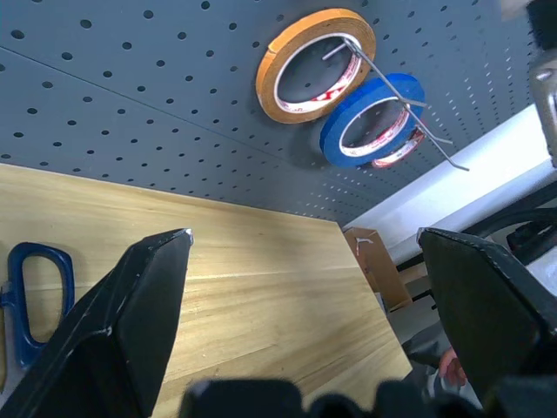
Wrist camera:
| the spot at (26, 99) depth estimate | 233 mm. |
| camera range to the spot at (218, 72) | 274 mm. |
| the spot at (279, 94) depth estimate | 317 mm. |
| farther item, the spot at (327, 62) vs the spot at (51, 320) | The spot at (327, 62). |
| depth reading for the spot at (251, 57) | 270 mm. |
